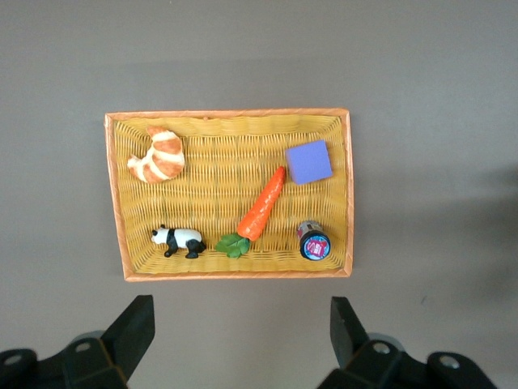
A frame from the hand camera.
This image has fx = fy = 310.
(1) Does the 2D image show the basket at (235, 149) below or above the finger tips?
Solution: above
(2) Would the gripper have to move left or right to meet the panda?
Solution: left
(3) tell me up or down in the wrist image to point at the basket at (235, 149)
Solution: up
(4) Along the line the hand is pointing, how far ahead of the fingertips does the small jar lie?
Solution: ~13.3 inches
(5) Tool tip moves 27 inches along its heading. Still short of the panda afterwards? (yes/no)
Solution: no
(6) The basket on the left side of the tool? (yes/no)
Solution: yes
